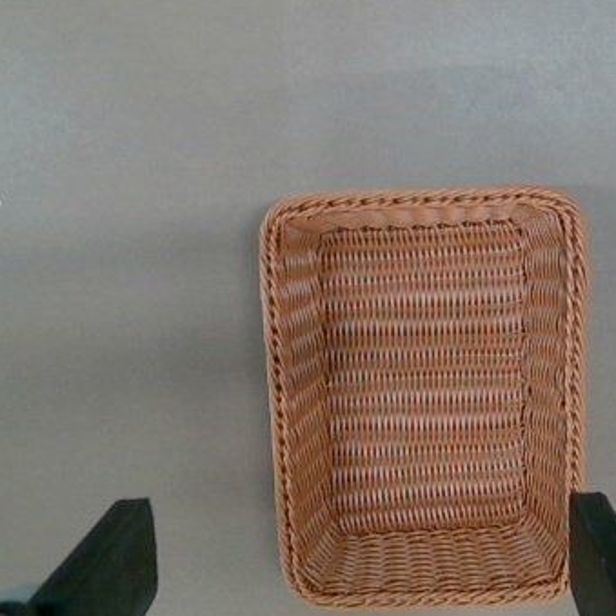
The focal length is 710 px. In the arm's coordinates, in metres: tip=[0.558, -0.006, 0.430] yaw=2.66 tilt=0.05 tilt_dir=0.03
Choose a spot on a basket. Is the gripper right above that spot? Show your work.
Basket: pixel (424, 311)
Spot straight below the gripper: (415, 251)
Error right in the image ≈ 0.006 m
Error up in the image ≈ -0.051 m
Image right, in the arm's axes = (cos(yaw), sin(yaw)) = (cos(2.66), sin(2.66)) = (-0.886, 0.463)
Image up, in the arm's axes = (-sin(yaw), cos(yaw)) = (-0.463, -0.886)
Move = error right × image right + error up × image up = 0.006 × (-0.886, 0.463) + (-0.051) × (-0.463, -0.886) = (0.018, 0.048) m
Goal = tip + move = (0.558, -0.006) + (0.018, 0.048) = (0.576, 0.042) m
Length of the move = √(0.018² + 0.048²) = 0.051 m
Lined up (within 0.02 m)? 0.051 ≥ 0.02, so no
